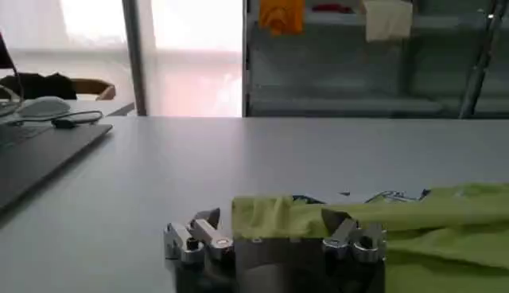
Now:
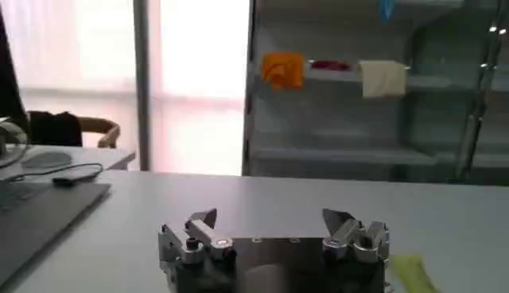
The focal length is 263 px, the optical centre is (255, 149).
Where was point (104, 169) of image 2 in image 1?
[104, 115]
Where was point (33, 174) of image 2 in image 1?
[31, 121]
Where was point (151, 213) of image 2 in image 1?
[155, 148]
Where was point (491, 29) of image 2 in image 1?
out of view
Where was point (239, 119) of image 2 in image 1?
[238, 73]
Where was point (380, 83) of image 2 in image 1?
[384, 26]
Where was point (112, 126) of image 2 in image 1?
[107, 86]
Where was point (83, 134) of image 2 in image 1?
[78, 95]
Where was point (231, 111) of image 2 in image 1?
[228, 67]
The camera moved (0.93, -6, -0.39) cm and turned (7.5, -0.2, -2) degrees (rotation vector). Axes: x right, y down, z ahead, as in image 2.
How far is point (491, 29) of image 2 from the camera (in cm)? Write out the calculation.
Match in image 1: out of view, so can't triangulate
Estimated depth: about 103.1 cm
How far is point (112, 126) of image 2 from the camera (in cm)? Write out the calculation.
Match in image 1: (107, 86)
Lens distortion: small
With the camera's turn undone = (107, 86) rotated by (-7.5, 0.2, 2) degrees = (113, 117)
Shift in y = 117 - 126 = -9 px, too small to triangulate
Estimated depth: about 159.7 cm
